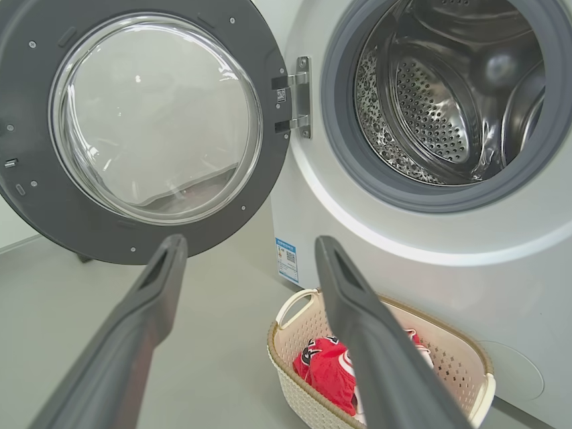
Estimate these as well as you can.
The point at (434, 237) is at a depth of 53.1 centimetres.
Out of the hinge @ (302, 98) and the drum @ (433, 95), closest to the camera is the hinge.
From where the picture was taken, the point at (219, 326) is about 72.6 centimetres away.
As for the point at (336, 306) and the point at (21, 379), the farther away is the point at (21, 379).
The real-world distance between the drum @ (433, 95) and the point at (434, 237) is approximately 44.9 centimetres.
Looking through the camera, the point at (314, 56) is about 56.2 centimetres away.
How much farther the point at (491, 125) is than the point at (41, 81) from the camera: 37.4 centimetres.
